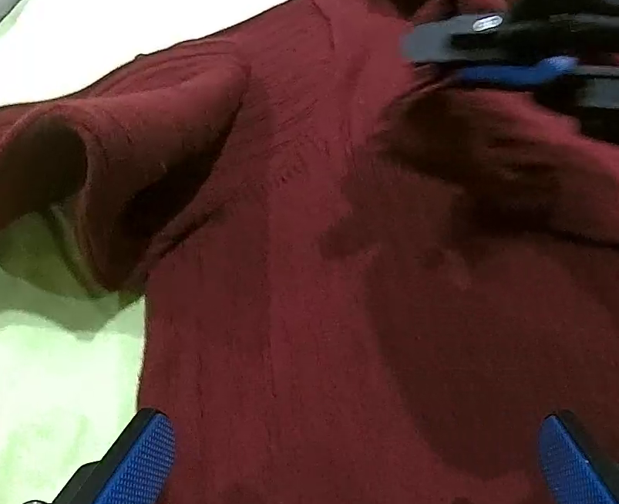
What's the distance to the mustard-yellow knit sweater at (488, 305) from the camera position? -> There isn't a mustard-yellow knit sweater in this view.
Checking: how far is the spot at pixel (401, 158) from the dark red hooded sweater at (301, 302)? -> It comes to 8.8 cm.
The spot at pixel (603, 295) to the spot at pixel (167, 170), how far? -> That's roughly 18.6 cm.
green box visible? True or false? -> False
Based on this photo, what's the distance between the spot at pixel (81, 355) and the spot at pixel (334, 255)? -> Just about 10.4 cm.
